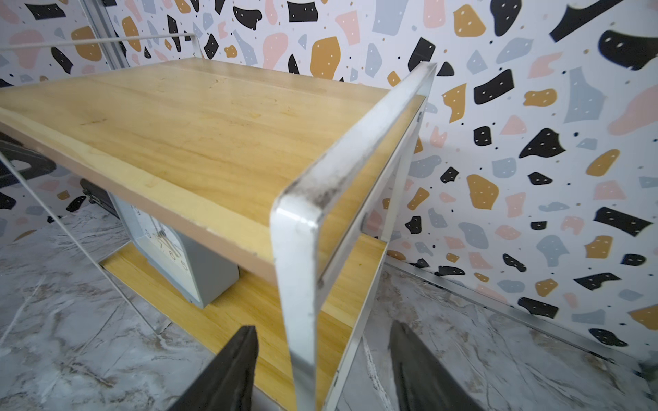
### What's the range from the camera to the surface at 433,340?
Estimated at 37.3 centimetres.

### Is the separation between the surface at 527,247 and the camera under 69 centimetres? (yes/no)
Yes

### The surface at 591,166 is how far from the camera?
About 29.3 centimetres.

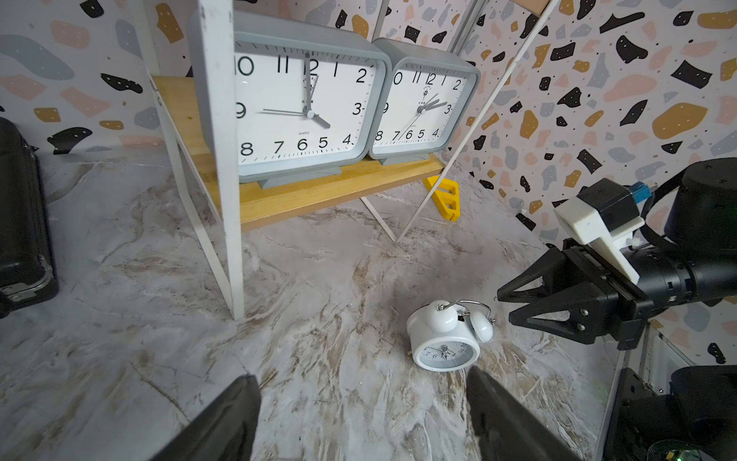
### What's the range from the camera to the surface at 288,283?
Estimated at 35.2 centimetres.

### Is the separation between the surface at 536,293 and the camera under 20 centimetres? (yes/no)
No

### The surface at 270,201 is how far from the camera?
About 21.1 centimetres.

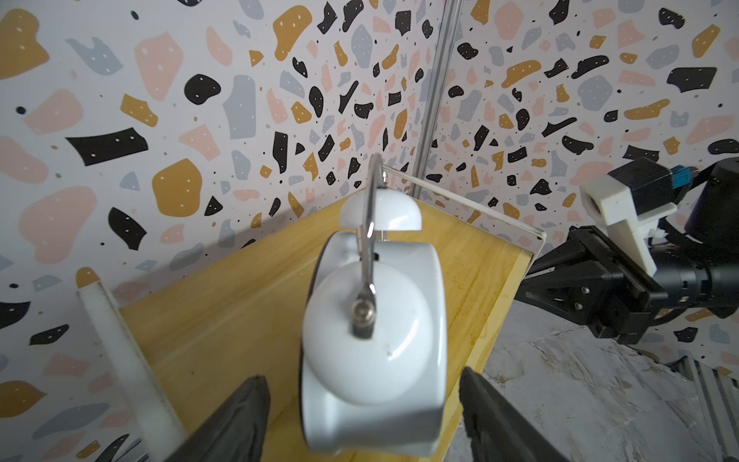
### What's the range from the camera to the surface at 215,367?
Estimated at 14.4 centimetres.

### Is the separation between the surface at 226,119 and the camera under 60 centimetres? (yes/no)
Yes

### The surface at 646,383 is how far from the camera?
About 52.5 centimetres.

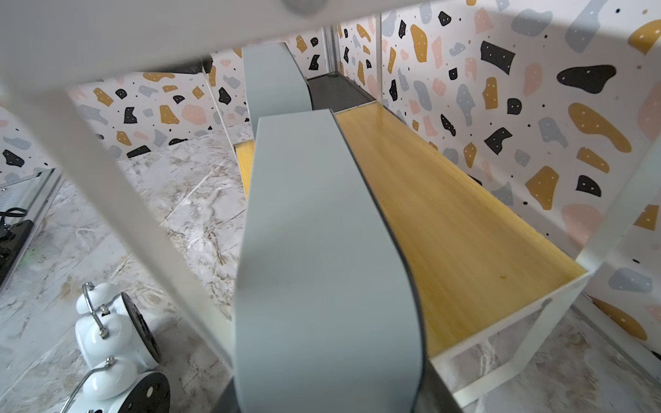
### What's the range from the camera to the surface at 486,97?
Estimated at 38.8 centimetres.

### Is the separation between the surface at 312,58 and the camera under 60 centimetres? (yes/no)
No

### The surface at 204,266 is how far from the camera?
About 43.7 centimetres.

